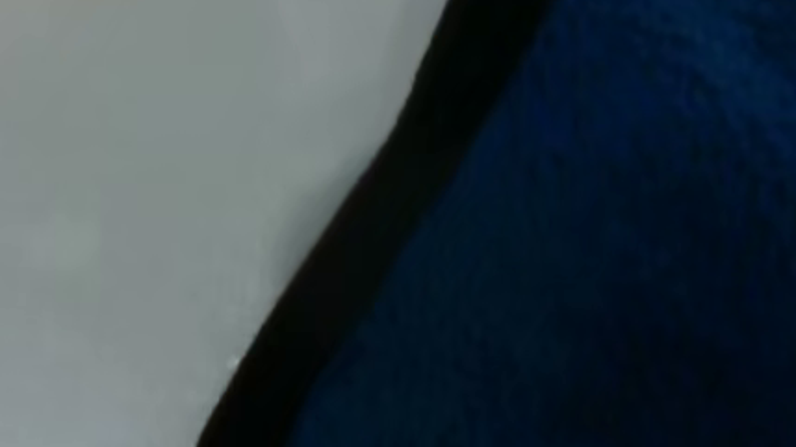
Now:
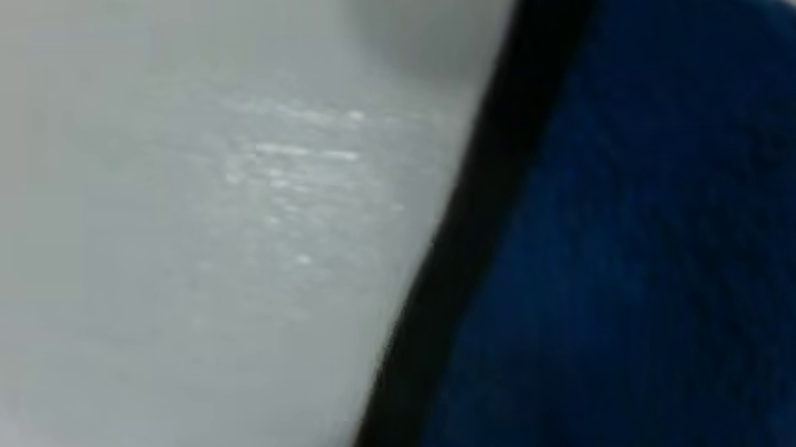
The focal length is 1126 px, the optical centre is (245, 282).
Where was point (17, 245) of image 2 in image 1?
out of view
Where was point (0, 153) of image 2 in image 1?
out of view
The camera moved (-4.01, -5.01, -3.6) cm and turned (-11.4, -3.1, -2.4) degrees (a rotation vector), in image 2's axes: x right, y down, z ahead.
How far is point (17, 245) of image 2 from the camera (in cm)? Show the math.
In image 1: out of view, so can't triangulate
Depth by eye ≈ 17.1 cm
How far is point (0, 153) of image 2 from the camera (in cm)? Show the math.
In image 1: out of view, so can't triangulate
Depth by eye ≈ 16.8 cm
